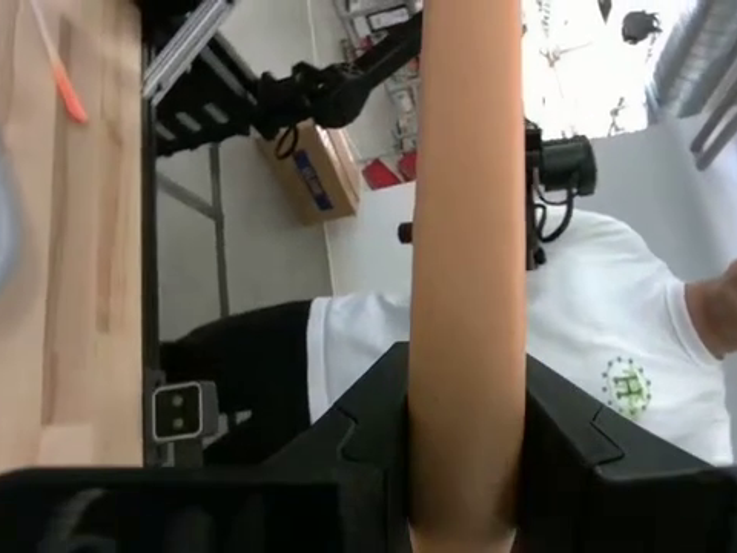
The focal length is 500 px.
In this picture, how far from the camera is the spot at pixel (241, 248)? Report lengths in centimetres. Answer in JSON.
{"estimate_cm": 254.9}

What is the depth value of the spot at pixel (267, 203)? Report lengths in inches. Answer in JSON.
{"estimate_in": 116.8}

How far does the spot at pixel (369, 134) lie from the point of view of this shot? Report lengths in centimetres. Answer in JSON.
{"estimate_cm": 434.8}

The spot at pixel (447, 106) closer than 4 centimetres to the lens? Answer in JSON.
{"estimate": false}

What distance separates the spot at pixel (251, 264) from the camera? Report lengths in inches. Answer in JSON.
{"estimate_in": 102.1}

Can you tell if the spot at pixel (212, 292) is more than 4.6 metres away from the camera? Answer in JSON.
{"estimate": false}

